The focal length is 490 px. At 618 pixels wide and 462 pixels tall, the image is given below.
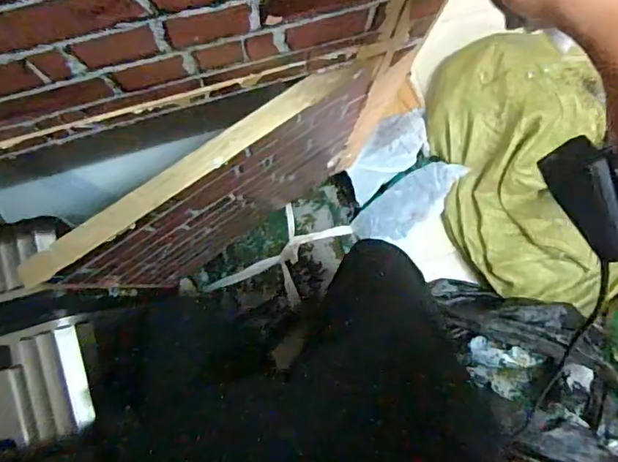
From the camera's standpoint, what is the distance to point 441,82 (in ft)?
4.009

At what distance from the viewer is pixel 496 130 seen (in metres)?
1.166

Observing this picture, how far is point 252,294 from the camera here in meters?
1.044

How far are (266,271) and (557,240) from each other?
674 millimetres

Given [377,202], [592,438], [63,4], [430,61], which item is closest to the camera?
[63,4]

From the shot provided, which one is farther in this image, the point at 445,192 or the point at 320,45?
the point at 445,192

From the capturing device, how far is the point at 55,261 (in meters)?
0.475

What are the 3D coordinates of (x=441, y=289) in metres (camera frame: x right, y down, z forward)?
(0.327, 0.143, 1.213)

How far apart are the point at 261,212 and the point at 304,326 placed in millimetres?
261

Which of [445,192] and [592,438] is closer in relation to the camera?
[592,438]

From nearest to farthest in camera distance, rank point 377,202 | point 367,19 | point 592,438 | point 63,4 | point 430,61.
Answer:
point 63,4 < point 367,19 < point 592,438 < point 377,202 < point 430,61

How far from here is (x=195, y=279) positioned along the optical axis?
1034mm

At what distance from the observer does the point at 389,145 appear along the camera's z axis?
1.138 m

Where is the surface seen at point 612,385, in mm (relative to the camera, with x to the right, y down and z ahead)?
(618, 315, 1004)

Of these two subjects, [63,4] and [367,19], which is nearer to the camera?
[63,4]

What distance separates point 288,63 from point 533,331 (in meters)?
0.868

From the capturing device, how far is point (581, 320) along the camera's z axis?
107.1 cm

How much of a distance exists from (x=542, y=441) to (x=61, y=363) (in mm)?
834

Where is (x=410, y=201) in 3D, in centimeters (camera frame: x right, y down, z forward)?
(23.8, -7.0, 115.8)

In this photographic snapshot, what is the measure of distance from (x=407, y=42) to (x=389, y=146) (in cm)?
65.5

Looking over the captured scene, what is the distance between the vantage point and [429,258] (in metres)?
1.216

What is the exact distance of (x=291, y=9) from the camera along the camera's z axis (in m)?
0.373

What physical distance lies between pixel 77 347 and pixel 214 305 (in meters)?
0.429
